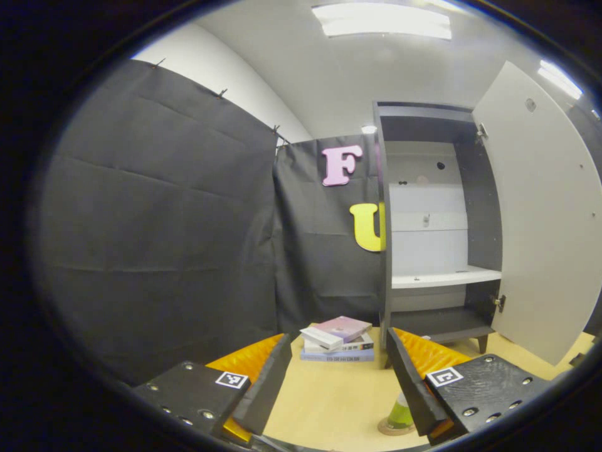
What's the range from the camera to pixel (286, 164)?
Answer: It's roughly 140 centimetres from the lens.
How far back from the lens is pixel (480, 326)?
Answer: It's roughly 35 centimetres from the lens.
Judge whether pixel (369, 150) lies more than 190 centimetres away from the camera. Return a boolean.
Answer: False
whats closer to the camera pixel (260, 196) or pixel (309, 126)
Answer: Pixel (260, 196), it seems.
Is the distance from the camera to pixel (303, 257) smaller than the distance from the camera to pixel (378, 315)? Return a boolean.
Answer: False
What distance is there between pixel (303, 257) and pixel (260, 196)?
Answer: It comes to 50 centimetres.
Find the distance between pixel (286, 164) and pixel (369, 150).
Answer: Around 60 centimetres, point to point.
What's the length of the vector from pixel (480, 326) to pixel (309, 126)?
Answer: It comes to 353 centimetres.
